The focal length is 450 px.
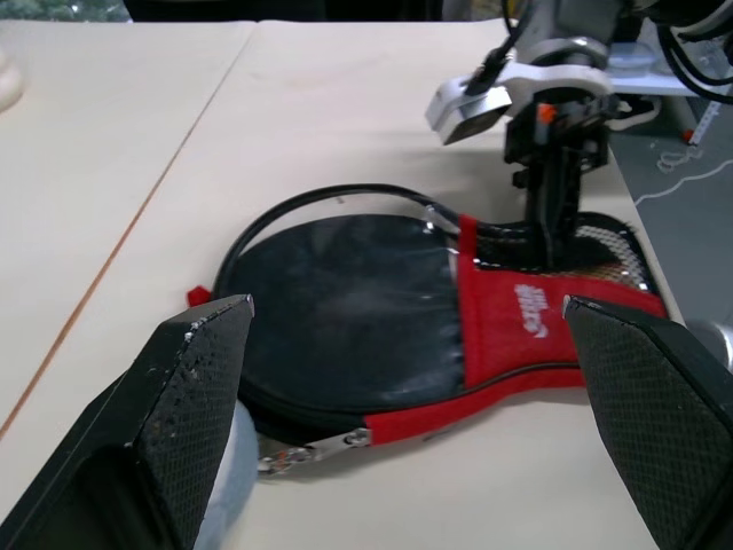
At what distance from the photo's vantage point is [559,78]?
267 millimetres

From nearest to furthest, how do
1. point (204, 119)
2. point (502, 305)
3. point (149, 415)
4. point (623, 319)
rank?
1. point (149, 415)
2. point (623, 319)
3. point (502, 305)
4. point (204, 119)

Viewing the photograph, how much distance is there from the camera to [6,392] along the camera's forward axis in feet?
0.827

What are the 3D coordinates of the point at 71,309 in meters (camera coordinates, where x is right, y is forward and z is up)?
(-0.191, 0.290, -0.021)

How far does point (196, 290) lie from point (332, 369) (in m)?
0.108

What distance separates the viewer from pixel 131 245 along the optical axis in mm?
326

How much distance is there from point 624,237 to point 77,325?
1.150 feet

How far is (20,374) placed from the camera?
26.0 centimetres

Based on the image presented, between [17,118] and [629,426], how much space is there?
0.582 meters

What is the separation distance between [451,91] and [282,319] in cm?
16.9

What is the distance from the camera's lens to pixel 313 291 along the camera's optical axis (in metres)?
0.281

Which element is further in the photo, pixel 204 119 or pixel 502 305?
pixel 204 119

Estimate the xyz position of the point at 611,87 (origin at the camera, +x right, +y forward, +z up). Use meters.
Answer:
(0.147, 0.270, 0.115)

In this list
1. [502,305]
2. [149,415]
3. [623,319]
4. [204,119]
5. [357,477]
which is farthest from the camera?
[204,119]

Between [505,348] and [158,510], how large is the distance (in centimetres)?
21.2

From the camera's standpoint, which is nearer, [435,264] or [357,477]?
[357,477]

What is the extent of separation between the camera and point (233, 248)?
0.300 meters

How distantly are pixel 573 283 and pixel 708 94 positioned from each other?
188 millimetres

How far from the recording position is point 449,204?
0.341 metres

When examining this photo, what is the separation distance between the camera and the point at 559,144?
0.900ft

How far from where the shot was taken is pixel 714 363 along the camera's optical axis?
0.218 ft

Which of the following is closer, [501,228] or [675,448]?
[675,448]

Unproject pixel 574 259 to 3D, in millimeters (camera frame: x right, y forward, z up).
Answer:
(127, 278, 11)
